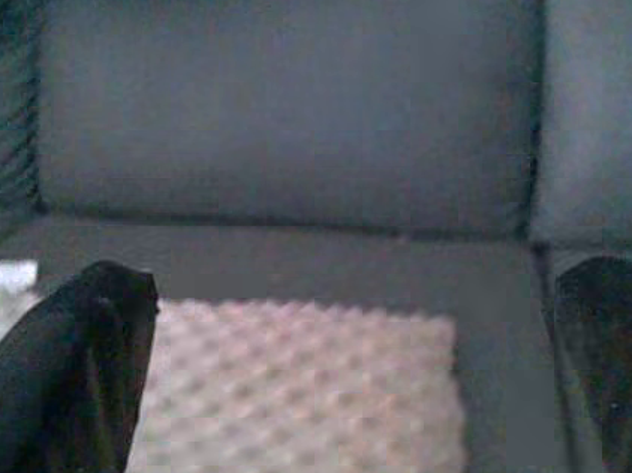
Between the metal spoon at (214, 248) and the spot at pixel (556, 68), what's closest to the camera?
Not in the image.

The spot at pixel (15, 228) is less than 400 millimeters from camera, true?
No.

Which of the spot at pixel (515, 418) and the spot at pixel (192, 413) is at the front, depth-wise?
spot at pixel (192, 413)

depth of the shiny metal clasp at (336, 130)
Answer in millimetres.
No shiny metal clasp visible.

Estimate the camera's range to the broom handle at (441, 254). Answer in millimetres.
Not visible.

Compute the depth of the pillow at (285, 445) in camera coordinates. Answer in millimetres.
302

